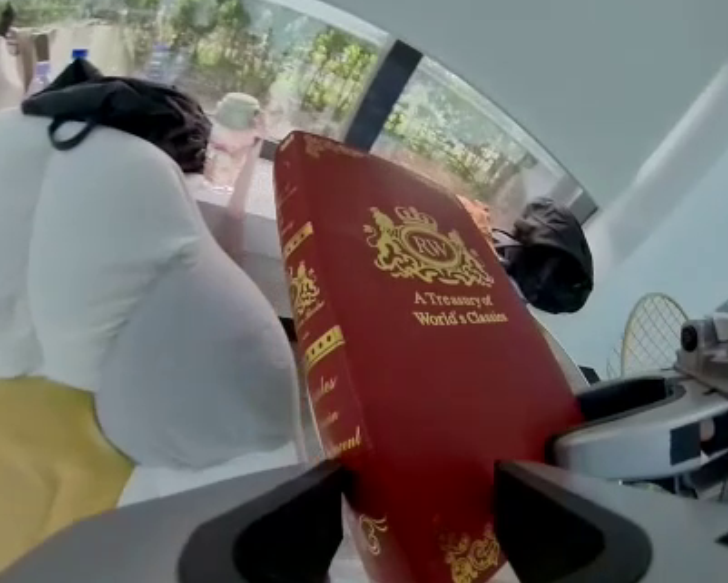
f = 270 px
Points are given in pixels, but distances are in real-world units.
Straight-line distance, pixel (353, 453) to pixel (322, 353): 4 cm.
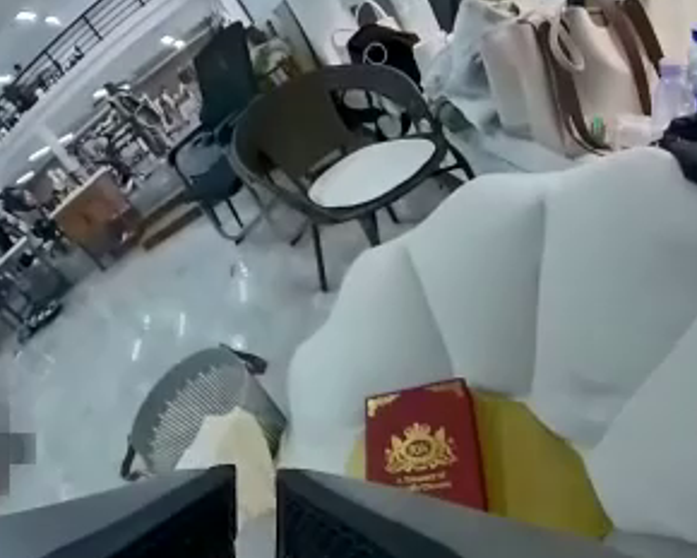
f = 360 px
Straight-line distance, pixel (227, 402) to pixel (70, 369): 180 cm.
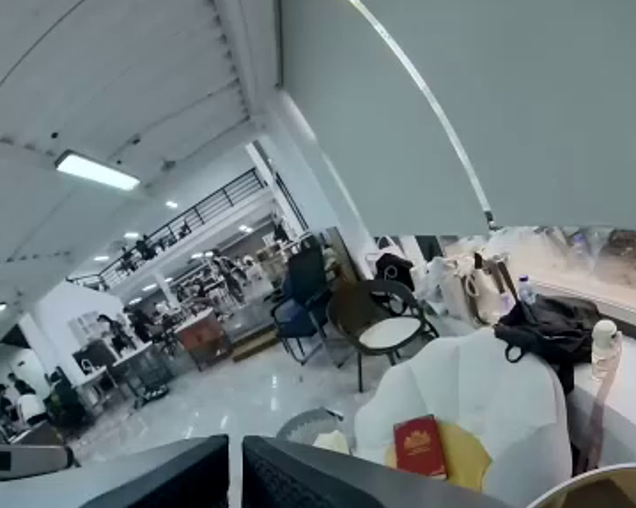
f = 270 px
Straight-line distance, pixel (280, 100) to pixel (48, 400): 574 cm.
